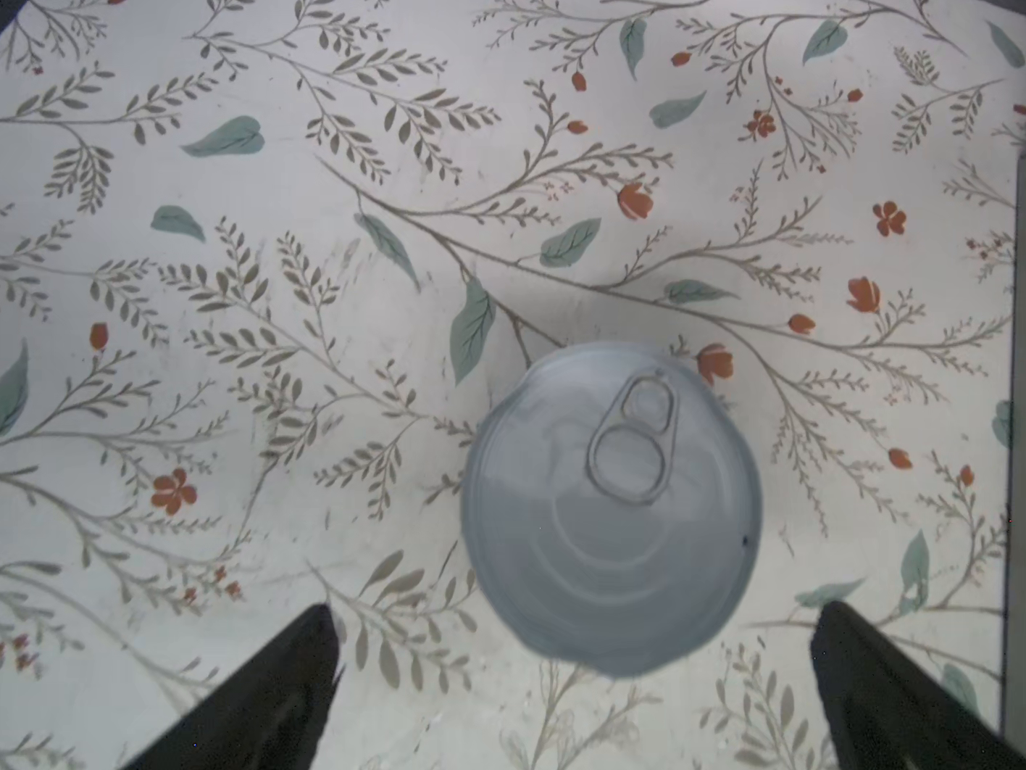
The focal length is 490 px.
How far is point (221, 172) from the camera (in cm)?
20.2
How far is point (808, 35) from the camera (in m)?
0.245
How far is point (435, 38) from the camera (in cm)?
22.7
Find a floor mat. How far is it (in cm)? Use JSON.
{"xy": [256, 257], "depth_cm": 19.4}
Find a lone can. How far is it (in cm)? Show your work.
Position in the image: (613, 505)
Opposite edges: (484, 594), (736, 426)
Apparent size = √((736 − 484)² + (594 − 426)²) = 303 px
Real size ≈ 7.4 cm
Depth = focal length × real size / apparent size = 490 × 7.4 / 303 = 12.0 cm
